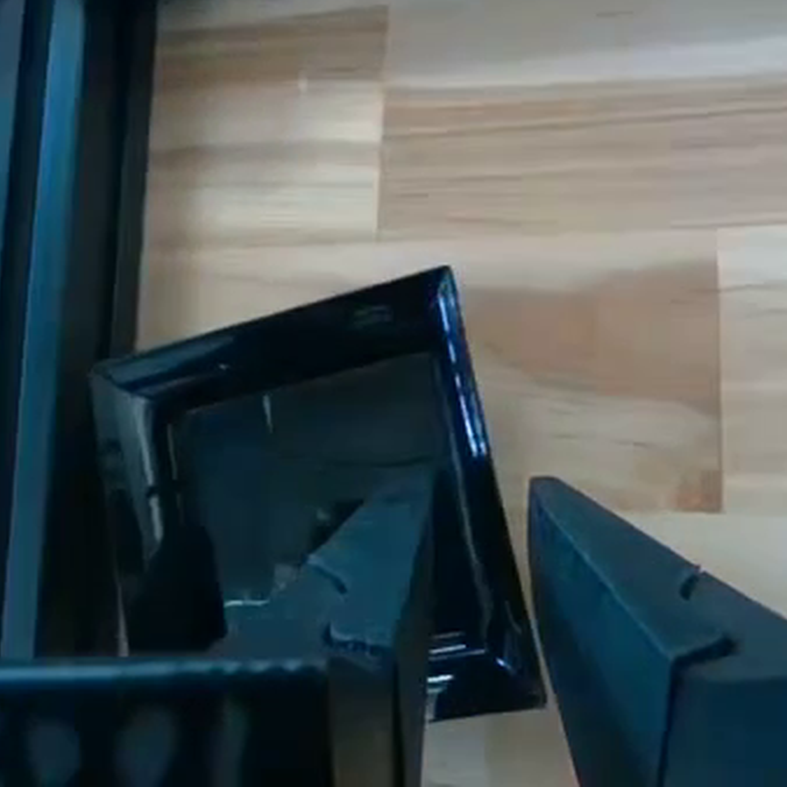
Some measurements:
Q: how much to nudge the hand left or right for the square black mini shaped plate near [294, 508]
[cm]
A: Left by 3.0 cm
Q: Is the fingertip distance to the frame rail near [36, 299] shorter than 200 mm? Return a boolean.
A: True
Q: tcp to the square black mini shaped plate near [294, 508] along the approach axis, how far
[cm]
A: 1.0 cm
